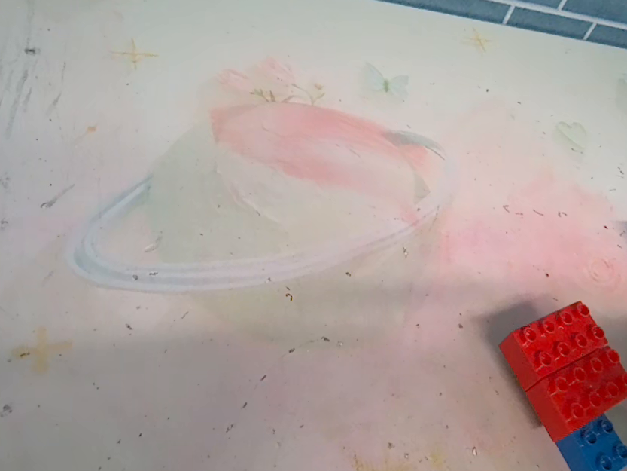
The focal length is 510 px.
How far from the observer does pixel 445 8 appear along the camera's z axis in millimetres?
553

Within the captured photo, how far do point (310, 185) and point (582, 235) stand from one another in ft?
0.744

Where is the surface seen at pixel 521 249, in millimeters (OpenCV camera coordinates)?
(162, 11, 367)

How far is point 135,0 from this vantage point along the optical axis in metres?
0.433

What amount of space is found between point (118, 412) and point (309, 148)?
20.4cm

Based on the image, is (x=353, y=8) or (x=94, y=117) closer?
(x=94, y=117)

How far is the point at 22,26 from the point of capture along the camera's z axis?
397mm

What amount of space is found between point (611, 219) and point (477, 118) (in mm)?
146

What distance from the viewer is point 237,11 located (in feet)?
1.477

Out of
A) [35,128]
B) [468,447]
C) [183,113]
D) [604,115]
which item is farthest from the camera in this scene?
[604,115]

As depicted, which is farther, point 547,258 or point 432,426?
point 547,258

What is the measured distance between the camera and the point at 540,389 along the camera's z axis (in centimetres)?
27.5

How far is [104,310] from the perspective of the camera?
0.295m

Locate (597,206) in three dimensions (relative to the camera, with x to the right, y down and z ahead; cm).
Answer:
(25.4, -2.4, 41.1)

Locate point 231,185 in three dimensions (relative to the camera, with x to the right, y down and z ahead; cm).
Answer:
(-4.8, -2.9, 35.3)

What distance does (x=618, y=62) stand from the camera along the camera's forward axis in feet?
1.805

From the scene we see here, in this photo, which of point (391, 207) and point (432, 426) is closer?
point (432, 426)

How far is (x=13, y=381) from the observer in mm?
269

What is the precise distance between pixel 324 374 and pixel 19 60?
10.76 inches

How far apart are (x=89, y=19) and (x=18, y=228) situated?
170mm

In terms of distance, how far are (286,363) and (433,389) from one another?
8.9cm

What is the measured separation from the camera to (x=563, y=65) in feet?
1.706

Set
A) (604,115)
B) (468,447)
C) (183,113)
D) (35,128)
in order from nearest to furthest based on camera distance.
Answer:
1. (468,447)
2. (35,128)
3. (183,113)
4. (604,115)
